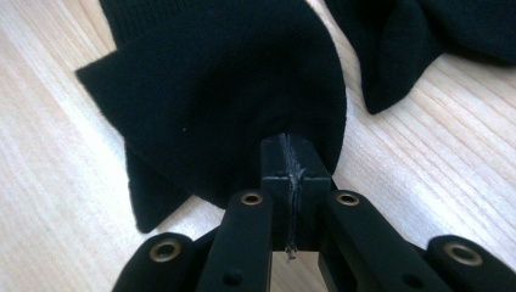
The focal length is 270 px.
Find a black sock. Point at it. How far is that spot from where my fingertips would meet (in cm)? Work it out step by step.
Where the fingertips would meet: pixel (278, 166), depth ≈ 11.2 cm
Black sock: pixel (280, 94), depth ≈ 10.0 cm
Ahead = object depth − fingertip depth = 10.0 − 11.2 = -1.2 cm
Right of the fingertips ≈ 0.0 cm
Down from the fingertips ≈ -2.8 cm
Straight-line distance = √(ahead² + right² + down²) = √((-1.2)² + 0.0² + (-2.8)²) = 3.0 cm
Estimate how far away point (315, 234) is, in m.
0.08
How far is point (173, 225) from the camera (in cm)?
9.7
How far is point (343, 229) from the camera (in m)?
0.06
